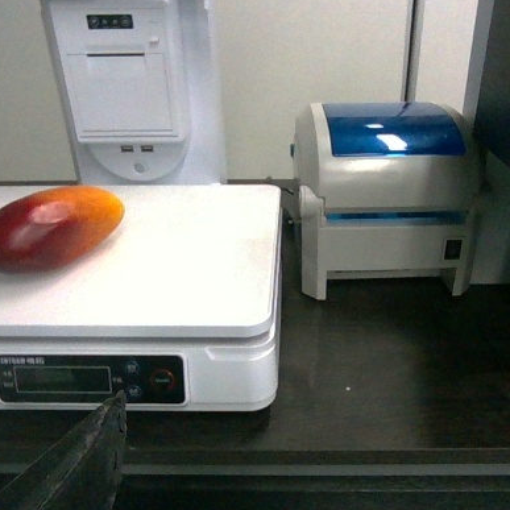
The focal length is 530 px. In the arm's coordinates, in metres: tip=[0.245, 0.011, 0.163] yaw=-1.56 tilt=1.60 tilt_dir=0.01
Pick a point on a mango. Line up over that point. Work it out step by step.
Mango: pixel (48, 226)
Going straight down, the gripper lands: below the picture
Error right in the picture ~ -0.191 m
Error up in the picture ~ 0.285 m
Picture right, in the arm's axes = (cos(yaw), sin(yaw)) = (cos(-1.56), sin(-1.56)) = (0.011, -1.000)
Picture up, in the arm's axes = (-sin(yaw), cos(yaw)) = (1.000, 0.011)
Move = error right * picture right + error up * picture up = -0.191 * (0.011, -1.000) + 0.285 * (1.000, 0.011) = (0.283, 0.194) m
Goal = tip + move = (0.245, 0.011) + (0.283, 0.194) = (0.528, 0.205) m
Distance to move = sqrt(0.283**2 + 0.194**2) = 0.343 m
Lined up before moving (within 0.02 m)? 0.343 >= 0.02, so no
